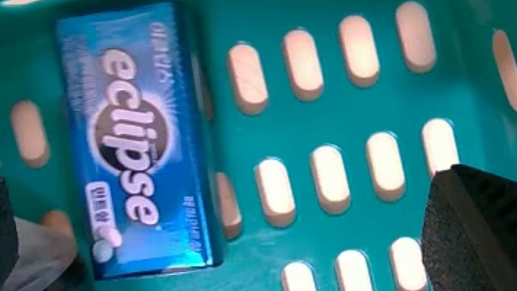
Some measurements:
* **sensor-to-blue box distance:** 162 mm
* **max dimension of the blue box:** 75 mm
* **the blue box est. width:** 37 mm
